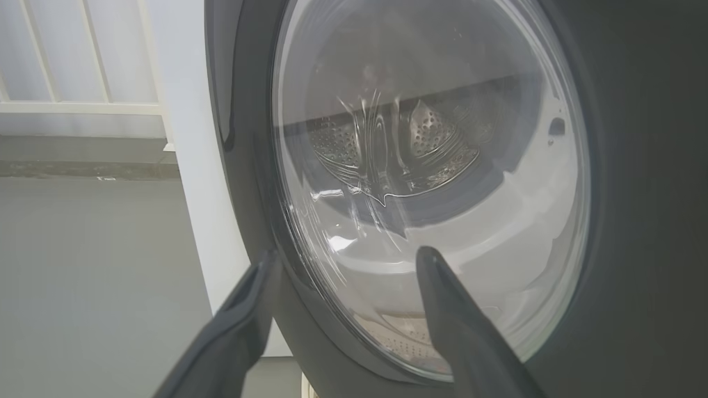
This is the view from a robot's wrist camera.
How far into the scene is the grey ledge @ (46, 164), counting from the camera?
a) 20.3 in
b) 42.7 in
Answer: b
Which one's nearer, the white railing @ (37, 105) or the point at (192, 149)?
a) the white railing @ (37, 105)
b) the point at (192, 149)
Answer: b
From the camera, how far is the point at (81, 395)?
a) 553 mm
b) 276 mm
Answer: a
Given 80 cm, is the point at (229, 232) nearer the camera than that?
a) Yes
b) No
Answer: a
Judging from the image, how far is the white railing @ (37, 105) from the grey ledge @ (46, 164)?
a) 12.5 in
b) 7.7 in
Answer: b
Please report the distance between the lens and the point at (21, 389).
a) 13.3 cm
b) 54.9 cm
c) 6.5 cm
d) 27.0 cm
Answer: b
